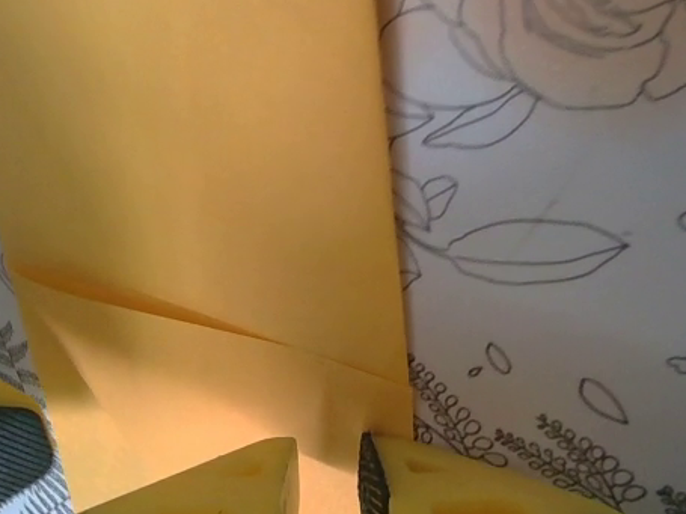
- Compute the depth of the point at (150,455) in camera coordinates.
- Approximately 12.4 centimeters.
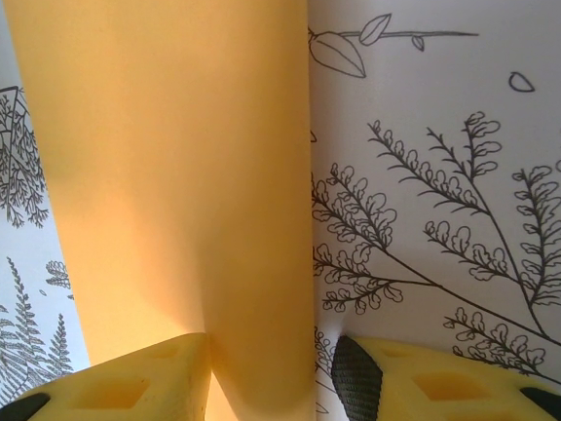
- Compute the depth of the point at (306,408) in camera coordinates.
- Approximately 10.0 centimeters.
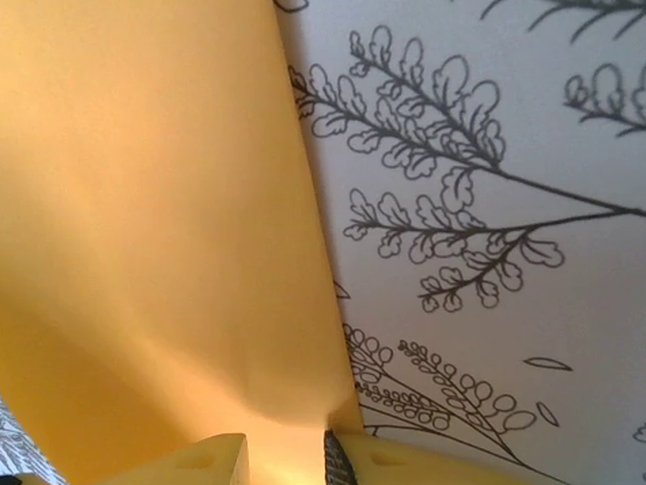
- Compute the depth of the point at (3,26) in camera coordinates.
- Approximately 8.2 centimeters.
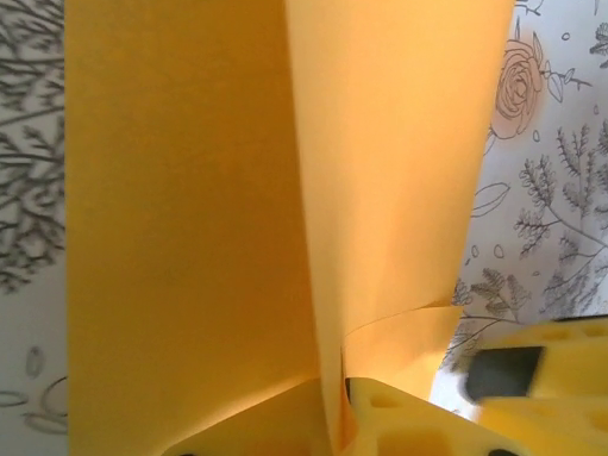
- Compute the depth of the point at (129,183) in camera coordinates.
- Approximately 7.4 centimeters.
